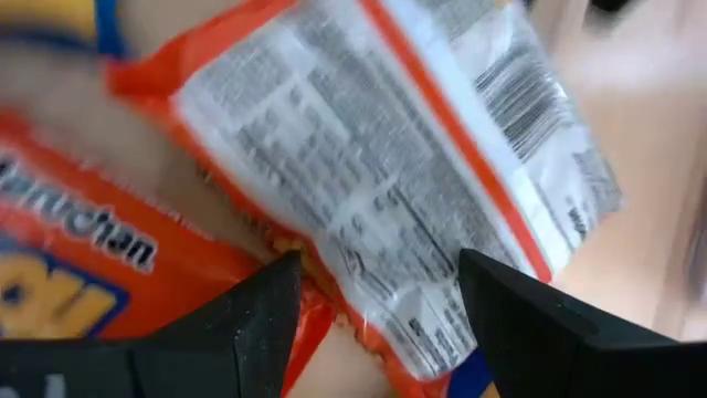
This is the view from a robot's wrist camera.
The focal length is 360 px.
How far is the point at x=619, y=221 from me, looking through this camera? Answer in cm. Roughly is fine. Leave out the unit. 17
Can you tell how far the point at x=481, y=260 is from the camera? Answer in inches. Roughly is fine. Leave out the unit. 4
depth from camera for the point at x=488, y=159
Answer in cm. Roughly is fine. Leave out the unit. 10
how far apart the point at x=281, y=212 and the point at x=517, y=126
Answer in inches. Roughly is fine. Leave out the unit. 3
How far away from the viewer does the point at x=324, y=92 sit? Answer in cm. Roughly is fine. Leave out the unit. 9
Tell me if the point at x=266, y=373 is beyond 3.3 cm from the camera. yes
